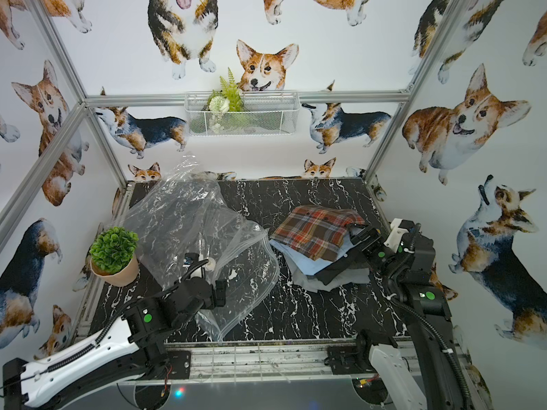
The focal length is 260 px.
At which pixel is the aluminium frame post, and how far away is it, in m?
(443, 24), 0.785 m
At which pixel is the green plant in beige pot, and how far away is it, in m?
(114, 260), 0.825 m
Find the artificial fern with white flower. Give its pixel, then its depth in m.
(229, 99), 0.832 m
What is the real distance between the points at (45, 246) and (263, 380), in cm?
73.3
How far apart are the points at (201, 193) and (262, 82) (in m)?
0.512
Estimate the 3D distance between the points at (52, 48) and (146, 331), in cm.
87.2
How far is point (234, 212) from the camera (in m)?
1.123
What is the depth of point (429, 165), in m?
0.905
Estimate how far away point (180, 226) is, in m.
1.074
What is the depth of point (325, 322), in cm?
83.1
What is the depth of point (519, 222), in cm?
61.7
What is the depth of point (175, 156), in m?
1.137
